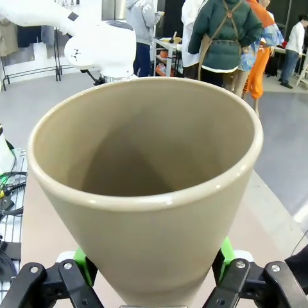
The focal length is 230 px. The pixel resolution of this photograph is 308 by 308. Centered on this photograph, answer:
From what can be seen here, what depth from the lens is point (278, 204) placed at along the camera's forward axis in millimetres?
1739

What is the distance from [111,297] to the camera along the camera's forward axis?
1.281 ft

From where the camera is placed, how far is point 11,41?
9.362ft

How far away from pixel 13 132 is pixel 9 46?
1728 mm

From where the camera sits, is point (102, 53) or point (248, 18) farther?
point (248, 18)

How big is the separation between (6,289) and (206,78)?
2021 millimetres

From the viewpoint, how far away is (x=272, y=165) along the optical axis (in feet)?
7.033

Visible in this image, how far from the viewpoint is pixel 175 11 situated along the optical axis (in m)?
3.479

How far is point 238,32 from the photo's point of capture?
168.2 centimetres

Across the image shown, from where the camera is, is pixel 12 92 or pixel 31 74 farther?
pixel 31 74

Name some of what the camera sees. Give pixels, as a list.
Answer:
- cup [146, 192]

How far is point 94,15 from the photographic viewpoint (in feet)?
10.523

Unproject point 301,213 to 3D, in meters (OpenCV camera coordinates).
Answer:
(1.257, 0.495, 1.657)

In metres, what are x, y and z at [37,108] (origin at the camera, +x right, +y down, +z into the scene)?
(-1.488, -0.589, 2.684)

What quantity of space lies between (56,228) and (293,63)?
16.142ft

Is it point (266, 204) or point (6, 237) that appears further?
point (266, 204)

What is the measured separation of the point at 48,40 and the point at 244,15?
115.46 inches

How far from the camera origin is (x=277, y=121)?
9.573 feet
